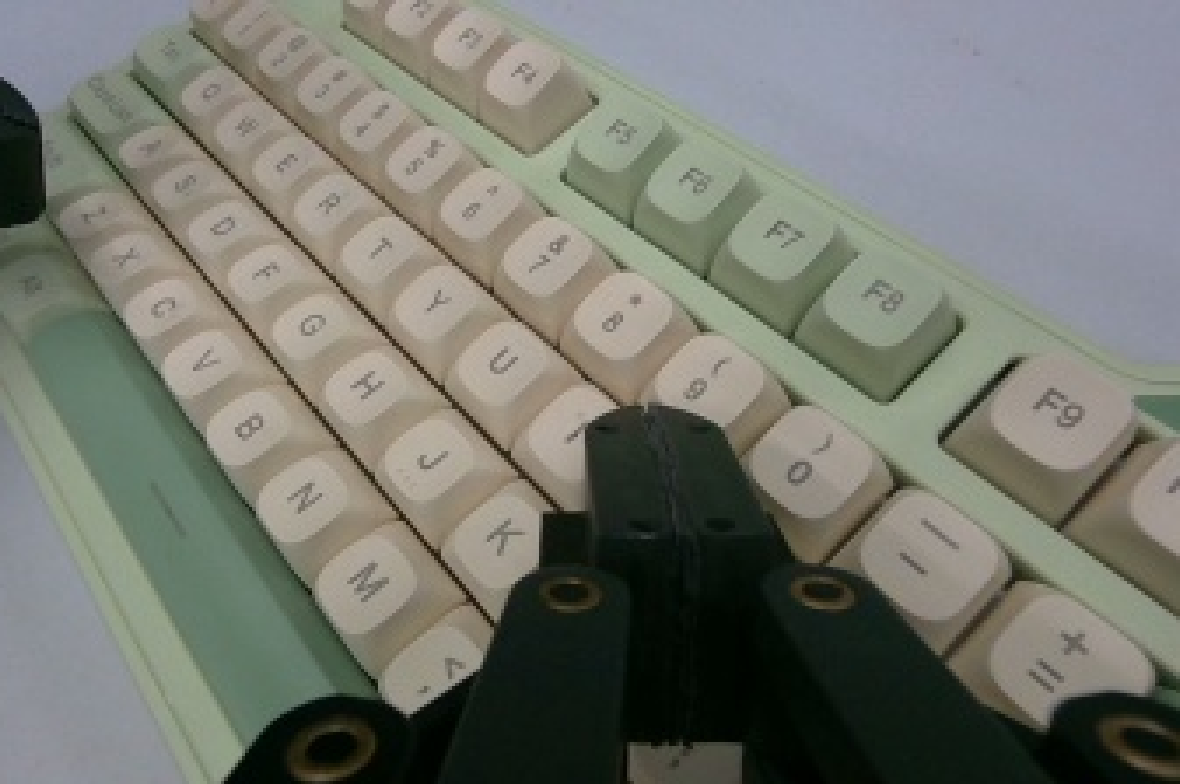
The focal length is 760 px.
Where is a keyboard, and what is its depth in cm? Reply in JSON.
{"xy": [397, 246], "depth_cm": 14.3}
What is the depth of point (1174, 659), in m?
0.09
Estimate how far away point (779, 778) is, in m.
0.07
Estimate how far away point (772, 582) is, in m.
0.07
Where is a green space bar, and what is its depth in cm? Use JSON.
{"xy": [274, 659], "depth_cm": 11.0}
